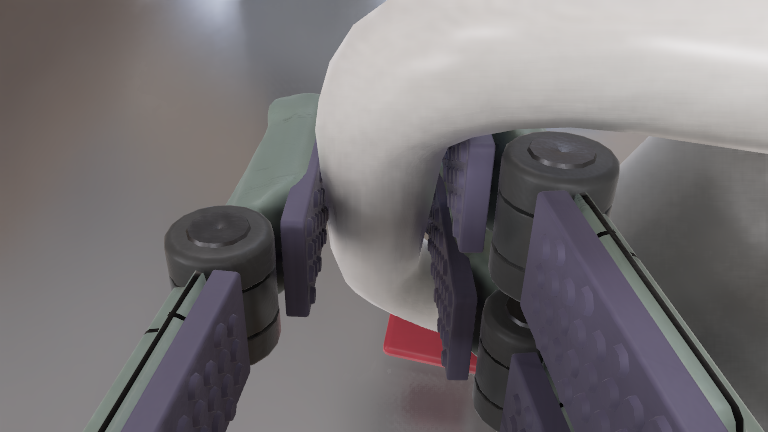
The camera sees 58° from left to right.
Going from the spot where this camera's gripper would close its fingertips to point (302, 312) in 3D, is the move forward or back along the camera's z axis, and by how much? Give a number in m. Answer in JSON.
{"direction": "back", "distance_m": 0.022}

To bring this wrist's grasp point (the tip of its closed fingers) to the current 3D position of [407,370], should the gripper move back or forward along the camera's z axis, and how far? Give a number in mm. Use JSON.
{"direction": "forward", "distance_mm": 140}

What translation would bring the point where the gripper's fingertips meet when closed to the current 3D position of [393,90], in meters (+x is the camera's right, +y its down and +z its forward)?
(0.001, -0.007, -0.051)

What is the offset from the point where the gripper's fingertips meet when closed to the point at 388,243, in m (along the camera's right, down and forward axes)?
(0.001, 0.012, -0.007)

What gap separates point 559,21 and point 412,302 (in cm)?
10.1

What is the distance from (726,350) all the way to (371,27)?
64 millimetres

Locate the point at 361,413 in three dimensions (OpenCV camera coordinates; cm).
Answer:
(-0.9, 7.5, 26.4)

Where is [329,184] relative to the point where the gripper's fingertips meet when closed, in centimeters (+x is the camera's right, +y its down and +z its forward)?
(-0.9, 0.2, -2.0)

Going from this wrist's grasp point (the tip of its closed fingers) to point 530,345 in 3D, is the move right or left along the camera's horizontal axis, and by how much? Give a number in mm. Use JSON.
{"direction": "right", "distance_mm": 21}

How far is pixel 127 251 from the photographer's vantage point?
0.967 feet

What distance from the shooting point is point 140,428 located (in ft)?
0.223

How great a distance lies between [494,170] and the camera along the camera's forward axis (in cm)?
10.3

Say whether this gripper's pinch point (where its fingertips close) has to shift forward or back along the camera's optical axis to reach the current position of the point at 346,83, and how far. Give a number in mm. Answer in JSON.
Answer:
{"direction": "back", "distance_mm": 45}

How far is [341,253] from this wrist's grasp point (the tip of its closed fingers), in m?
0.017

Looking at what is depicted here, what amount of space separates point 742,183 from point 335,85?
56mm

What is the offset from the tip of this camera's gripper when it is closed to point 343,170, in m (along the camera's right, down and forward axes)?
(-0.006, 0.001, -0.031)

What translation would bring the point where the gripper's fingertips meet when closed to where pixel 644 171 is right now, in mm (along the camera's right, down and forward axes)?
(49, -1, 0)

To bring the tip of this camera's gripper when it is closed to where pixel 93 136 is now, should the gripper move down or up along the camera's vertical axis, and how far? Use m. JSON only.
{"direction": "up", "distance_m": 0.029}

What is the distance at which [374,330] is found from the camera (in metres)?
0.277

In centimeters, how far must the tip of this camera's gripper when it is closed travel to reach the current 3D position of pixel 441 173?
1.5
